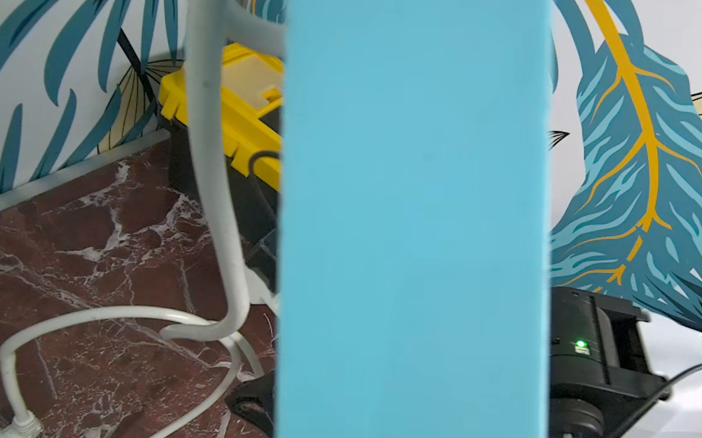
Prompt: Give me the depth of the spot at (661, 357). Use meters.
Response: The spot at (661, 357) sits about 0.207 m away.

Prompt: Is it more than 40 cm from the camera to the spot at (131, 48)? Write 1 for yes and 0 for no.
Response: 1

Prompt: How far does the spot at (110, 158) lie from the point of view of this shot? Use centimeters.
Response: The depth is 64.6 cm.

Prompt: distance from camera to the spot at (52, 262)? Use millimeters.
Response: Roughly 504 mm.

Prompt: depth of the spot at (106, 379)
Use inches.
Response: Approximately 17.5 in.

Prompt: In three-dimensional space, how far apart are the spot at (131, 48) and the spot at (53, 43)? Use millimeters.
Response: Approximately 100 mm.

